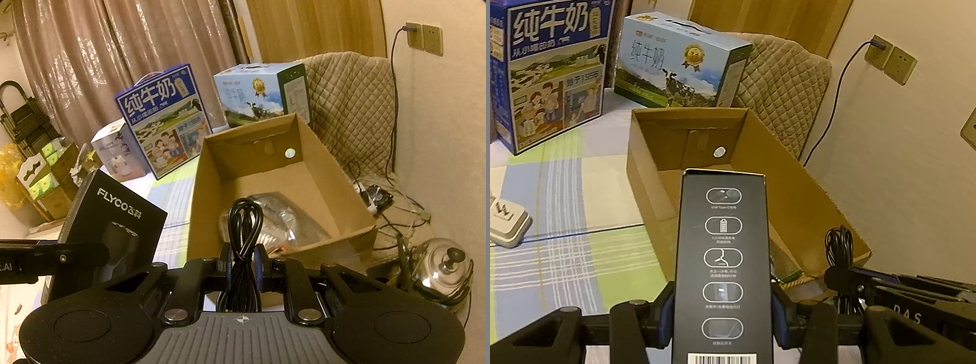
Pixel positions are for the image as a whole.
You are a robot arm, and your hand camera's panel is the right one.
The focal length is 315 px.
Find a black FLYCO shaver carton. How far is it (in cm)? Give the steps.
Position in the image: (722, 258)
Edges: (676, 271), (769, 271)
Size in the image = 769 − 676 = 93 px
Real size ≈ 4.0 cm
Distance = focal length × real size ÷ size in the image = 315 × 4.0 ÷ 93 = 13.5 cm
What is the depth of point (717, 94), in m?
0.619
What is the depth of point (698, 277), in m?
0.131
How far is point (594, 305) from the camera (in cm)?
35.6
